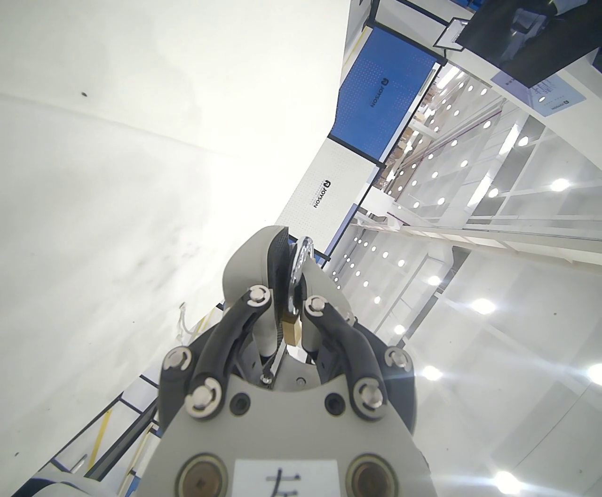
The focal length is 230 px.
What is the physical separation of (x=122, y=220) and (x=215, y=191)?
0.320 feet

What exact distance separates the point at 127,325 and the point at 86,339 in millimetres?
47

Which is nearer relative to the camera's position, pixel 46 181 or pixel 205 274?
pixel 46 181

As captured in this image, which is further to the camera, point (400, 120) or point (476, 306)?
point (476, 306)

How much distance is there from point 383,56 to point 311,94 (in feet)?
12.275

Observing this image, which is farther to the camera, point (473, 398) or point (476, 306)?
point (476, 306)

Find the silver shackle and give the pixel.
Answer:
(301,256)

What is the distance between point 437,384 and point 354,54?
8379mm

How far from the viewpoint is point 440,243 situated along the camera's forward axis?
307.23 inches

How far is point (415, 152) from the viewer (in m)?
9.258

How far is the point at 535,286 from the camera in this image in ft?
17.213

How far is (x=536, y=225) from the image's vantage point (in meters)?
5.473

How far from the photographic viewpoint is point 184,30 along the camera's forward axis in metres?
0.096

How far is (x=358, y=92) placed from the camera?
3.027 meters

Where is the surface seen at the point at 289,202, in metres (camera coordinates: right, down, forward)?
(-0.036, -0.707, 3.374)

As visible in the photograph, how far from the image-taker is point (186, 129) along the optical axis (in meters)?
0.135

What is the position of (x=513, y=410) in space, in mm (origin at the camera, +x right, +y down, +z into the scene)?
(5153, 3759, 4703)

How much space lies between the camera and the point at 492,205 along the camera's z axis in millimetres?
6516
